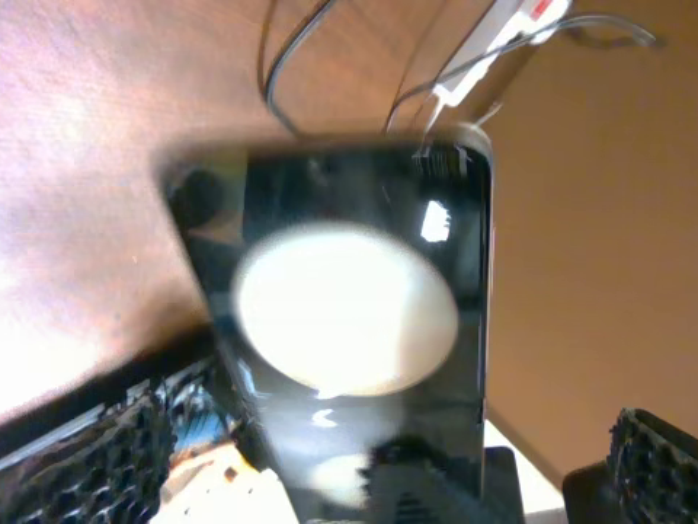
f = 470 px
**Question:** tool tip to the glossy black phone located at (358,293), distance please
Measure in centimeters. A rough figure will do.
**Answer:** 3 centimetres

